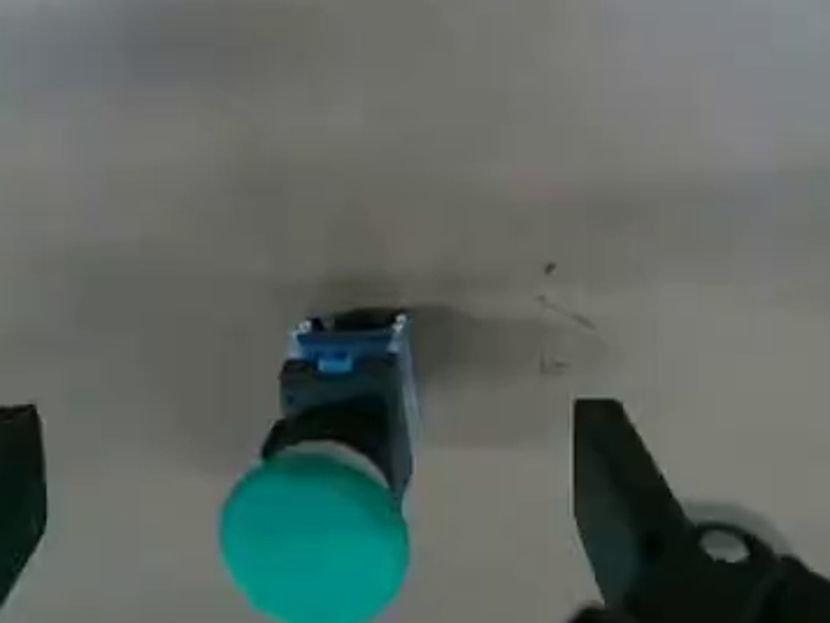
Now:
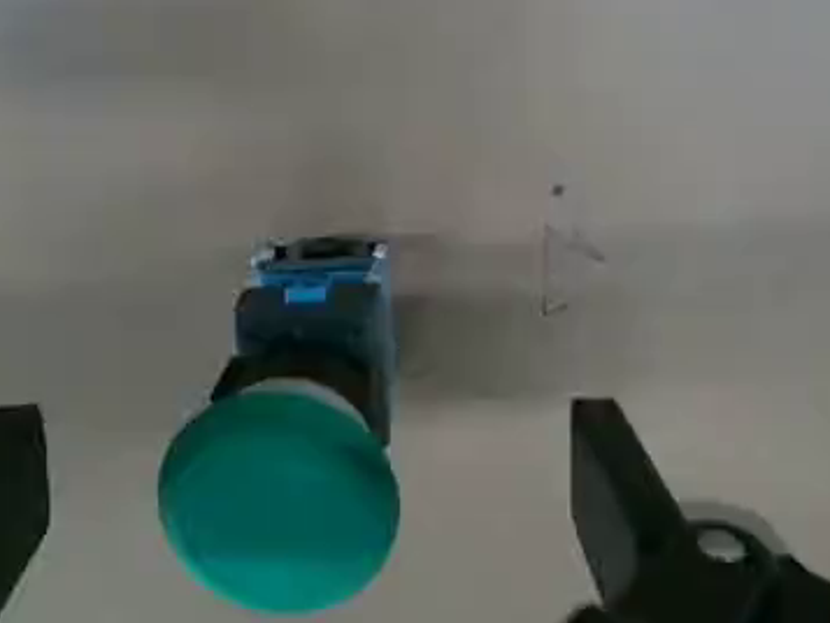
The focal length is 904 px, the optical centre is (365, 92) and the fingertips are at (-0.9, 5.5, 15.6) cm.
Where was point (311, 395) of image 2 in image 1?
[340, 456]
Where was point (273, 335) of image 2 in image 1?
[309, 401]
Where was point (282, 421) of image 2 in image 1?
[315, 478]
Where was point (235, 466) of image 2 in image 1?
[278, 513]
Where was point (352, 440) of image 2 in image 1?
[370, 493]
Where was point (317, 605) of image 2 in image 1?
out of view
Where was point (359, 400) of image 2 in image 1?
[380, 459]
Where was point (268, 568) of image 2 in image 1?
[305, 595]
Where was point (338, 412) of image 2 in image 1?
[362, 471]
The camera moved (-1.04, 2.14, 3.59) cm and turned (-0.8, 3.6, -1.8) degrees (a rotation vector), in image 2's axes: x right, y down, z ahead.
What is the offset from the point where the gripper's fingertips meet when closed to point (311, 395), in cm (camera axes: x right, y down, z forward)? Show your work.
Match in image 1: (340, 456)
Lens distortion: small
Corrected for the turn = (340, 456) rotated by (0.8, -3.6, 1.8) degrees = (272, 441)
Parallax in y = 441 - 395 = 46 px
Pixels from centre = 441 - 92 = 349 px
Depth = (focal length * move down - pixels from centre * move ahead) / parallax = (904 * 2.14 - 349 * 3.59) / 46 = (1934.56 - 1252.91) / 46 = 681.65 / 46 = 14.8 cm
Right of the camera = (x - centre x) * depth / focal length = (311 - 365) * 14.8 / 904 = -0.9 cm
Down from the camera = (y - centre y) * depth / focal length = (395 - 92) * 14.8 / 904 = 5.0 cm
Offset = (right, down, depth) - fingertips = (-0.9, 5.0, 14.8) - (-0.9, 5.5, 15.6) = (0.0, -0.5, -0.8) cm
Between the fingers? yes
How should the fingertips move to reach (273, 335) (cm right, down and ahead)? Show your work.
Match in image 1: (309, 401)
Lens distortion: small
Corrected for the turn = (309, 401) rotated by (0.8, -3.6, 1.8) degrees = (243, 386)
Parallax in y = 386 - 335 = 51 px
Pixels from centre = 386 - 92 = 294 px
Depth = (focal length * move down - pixels from centre * move ahead) / parallax = (904 * 2.14 - 294 * 3.59) / 51 = (1934.56 - 1055.46) / 51 = 879.1 / 51 = 17.2 cm
Right of the camera = (x - centre x) * depth / focal length = (273 - 365) * 17.2 / 904 = -1.8 cm
Down from the camera = (y - centre y) * depth / focal length = (335 - 92) * 17.2 / 904 = 4.6 cm
Offset = (right, down, depth) - fingertips = (-1.8, 4.6, 17.2) - (-0.9, 5.5, 15.6) = (-0.9, -0.9, 1.6) cm
Between the fingers? no
